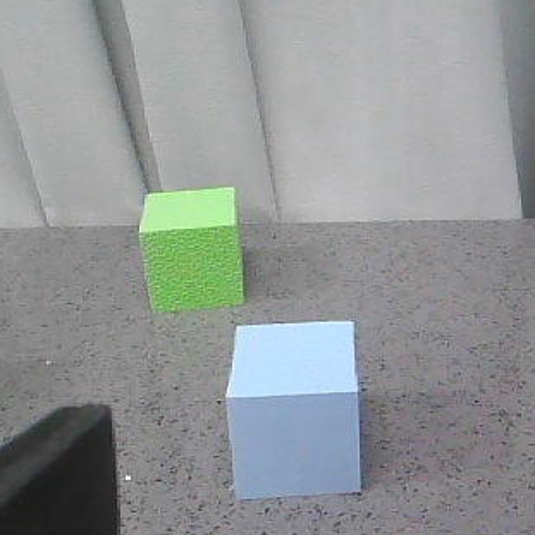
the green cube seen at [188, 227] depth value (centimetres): 53.4
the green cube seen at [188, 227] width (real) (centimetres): 6.0
